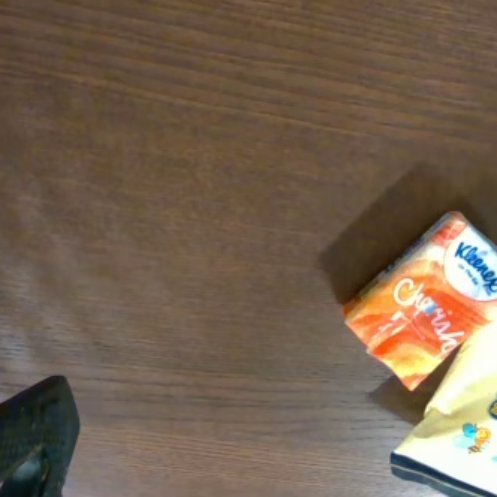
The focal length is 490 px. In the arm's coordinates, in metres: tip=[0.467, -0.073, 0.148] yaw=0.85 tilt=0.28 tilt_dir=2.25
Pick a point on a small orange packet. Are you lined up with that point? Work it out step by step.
Small orange packet: pixel (428, 301)
Spot straight below the gripper: (301, 239)
Offset right in the picture: about 0.058 m
Offset up in the picture: about -0.024 m
Picture right, in the arm's axes = (cos(yaw), sin(yaw)) = (cos(0.85), sin(0.85)) = (0.660, 0.751)
Picture up, in the arm's axes = (-sin(yaw), cos(yaw)) = (-0.751, 0.660)
Move = offset right * picture right + offset up * picture up = 0.058 * (0.660, 0.751) + (-0.024) * (-0.751, 0.660) = (0.056, 0.028) m
New position = tip + move = (0.467, -0.073) + (0.056, 0.028) = (0.523, -0.045) m
Distance to move = sqrt(0.056^2 + 0.028^2) = 0.063 m
Lined up (within 0.02 m)? 0.063 >= 0.02, so no
